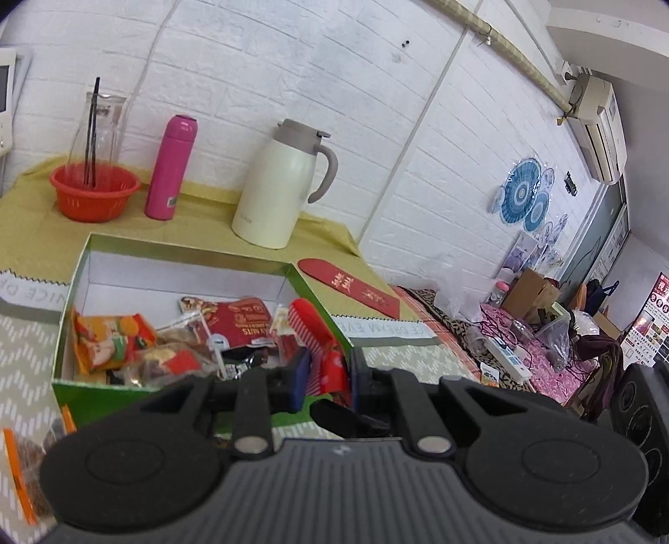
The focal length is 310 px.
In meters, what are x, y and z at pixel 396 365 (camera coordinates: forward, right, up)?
(0.456, 0.078, -0.133)

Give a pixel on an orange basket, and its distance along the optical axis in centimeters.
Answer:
[92,196], 34.6 centimeters

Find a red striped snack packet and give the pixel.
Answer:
[312,327]

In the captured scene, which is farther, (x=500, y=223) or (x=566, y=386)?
(x=500, y=223)

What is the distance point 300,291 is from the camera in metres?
0.412

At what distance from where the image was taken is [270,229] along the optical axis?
24.21 inches

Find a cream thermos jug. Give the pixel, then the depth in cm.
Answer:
(284, 188), 58.3 cm

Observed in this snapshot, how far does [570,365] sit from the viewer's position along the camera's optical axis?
1201 millimetres

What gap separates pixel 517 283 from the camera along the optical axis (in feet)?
4.786

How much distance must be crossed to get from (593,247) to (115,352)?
3092 mm

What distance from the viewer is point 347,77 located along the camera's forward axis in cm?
61.6

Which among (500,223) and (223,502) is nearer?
(223,502)

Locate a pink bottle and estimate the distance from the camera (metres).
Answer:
[169, 168], 0.479 metres

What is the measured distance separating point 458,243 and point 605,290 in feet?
8.104

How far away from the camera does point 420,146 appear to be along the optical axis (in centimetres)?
81.1

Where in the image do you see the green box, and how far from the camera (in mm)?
(105,393), 146 mm

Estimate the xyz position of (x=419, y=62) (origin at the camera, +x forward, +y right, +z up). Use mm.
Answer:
(660, 196, 566)

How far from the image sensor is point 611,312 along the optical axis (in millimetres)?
2208

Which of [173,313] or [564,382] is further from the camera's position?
[564,382]

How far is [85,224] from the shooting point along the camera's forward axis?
372 millimetres

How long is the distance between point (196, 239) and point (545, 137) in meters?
1.369

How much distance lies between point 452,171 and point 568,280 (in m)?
1.938

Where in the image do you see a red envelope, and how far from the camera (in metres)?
(351, 287), 0.640 metres
